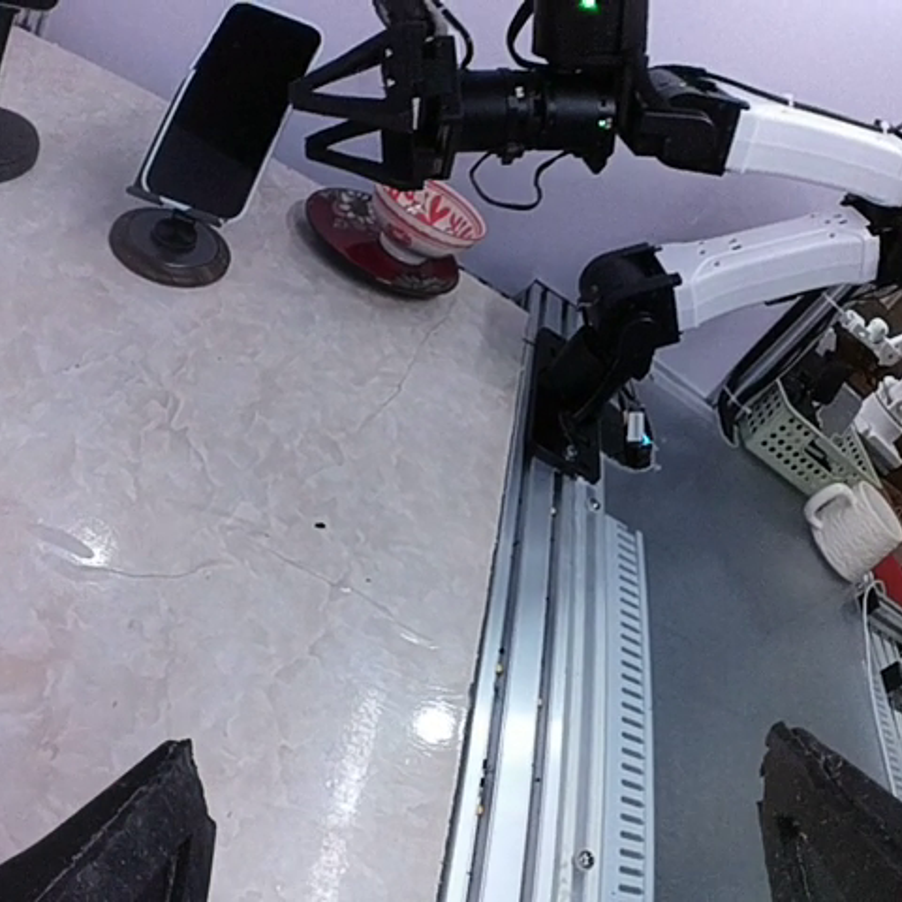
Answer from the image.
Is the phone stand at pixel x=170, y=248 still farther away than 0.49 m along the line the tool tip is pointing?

No

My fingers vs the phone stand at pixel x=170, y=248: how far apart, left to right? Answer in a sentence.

Taken left-right from the claw, the phone stand at pixel x=170, y=248 is located 8.4 in to the left.

